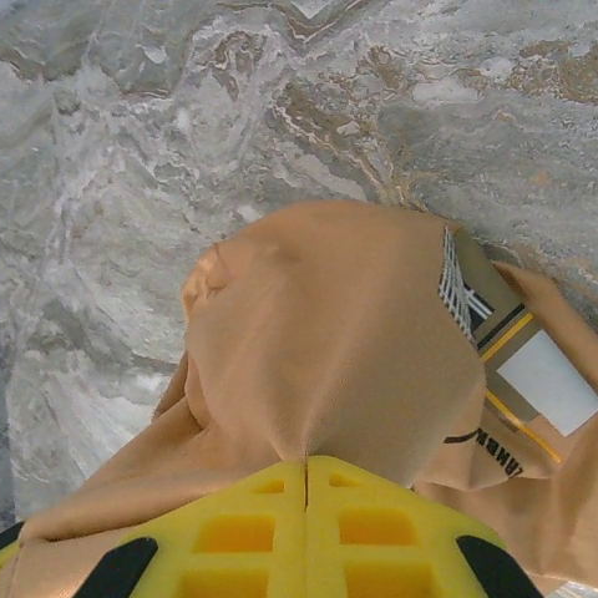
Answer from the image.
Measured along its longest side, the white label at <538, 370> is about 4.3 cm.
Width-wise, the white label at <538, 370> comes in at 2.6 cm.
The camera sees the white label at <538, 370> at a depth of 22.7 cm.
